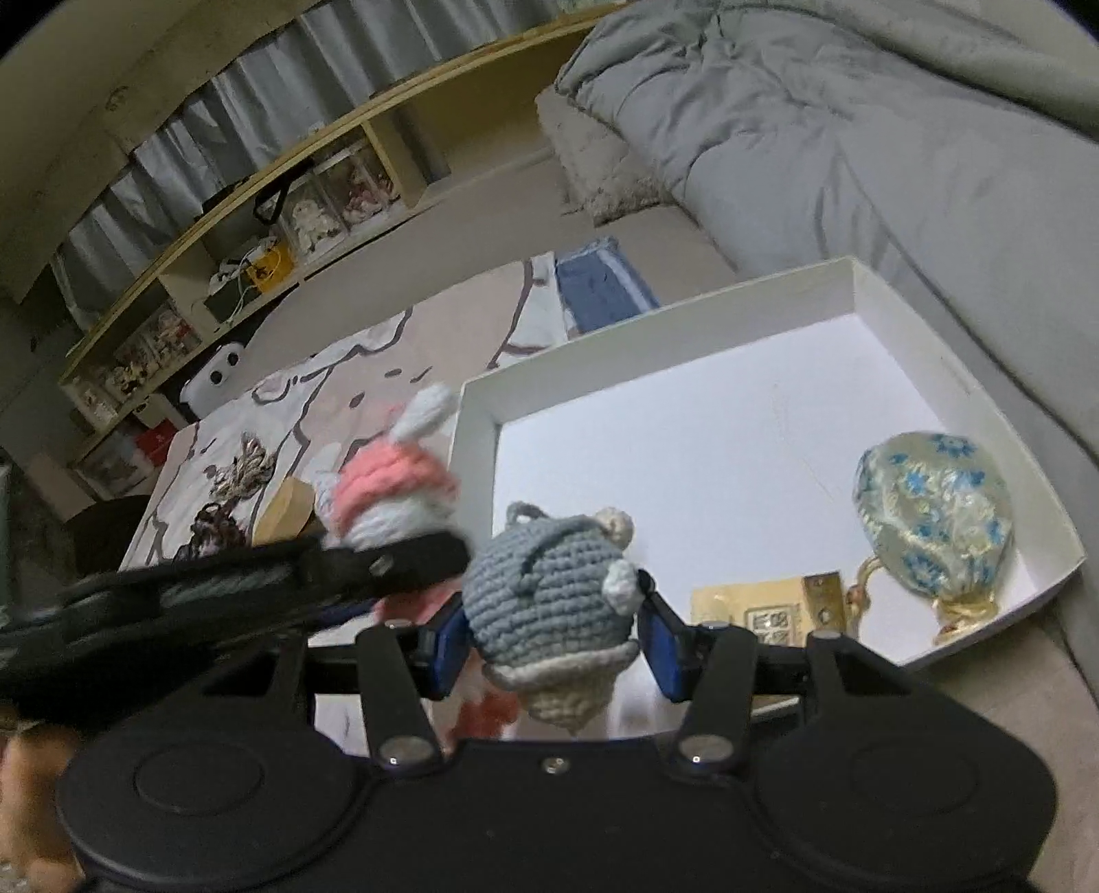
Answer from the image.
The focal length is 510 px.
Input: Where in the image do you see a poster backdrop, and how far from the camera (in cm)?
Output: Not in view.
